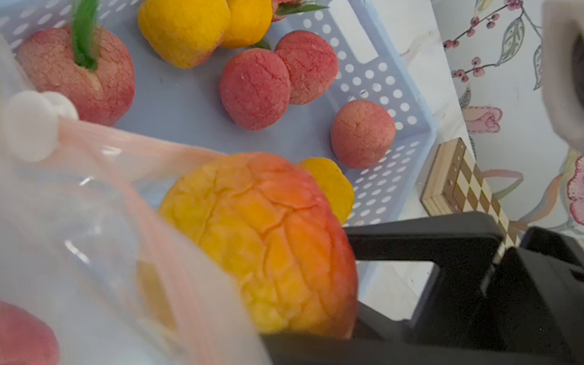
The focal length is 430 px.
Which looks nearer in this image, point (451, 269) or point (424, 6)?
point (451, 269)

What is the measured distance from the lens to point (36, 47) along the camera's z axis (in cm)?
20.3

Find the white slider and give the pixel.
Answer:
[34, 126]

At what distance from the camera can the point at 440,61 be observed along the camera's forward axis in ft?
2.36

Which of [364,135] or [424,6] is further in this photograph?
[424,6]

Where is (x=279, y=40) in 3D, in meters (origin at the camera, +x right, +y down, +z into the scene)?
(-0.014, -0.128, 0.409)

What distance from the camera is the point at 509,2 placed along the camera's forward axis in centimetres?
75.0

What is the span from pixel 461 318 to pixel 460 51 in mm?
744

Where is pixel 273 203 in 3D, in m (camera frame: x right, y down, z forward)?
(-0.005, 0.005, 0.107)

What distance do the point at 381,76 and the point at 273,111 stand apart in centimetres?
15.0

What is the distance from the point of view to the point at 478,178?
637mm

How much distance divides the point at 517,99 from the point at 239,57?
58.7 centimetres

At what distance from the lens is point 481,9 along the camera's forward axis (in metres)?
0.78

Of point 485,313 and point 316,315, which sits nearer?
point 316,315

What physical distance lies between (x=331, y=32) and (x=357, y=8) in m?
0.03

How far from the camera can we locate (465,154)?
0.63 meters

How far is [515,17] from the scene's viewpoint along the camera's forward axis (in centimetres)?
74.6

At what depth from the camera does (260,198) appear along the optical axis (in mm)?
107
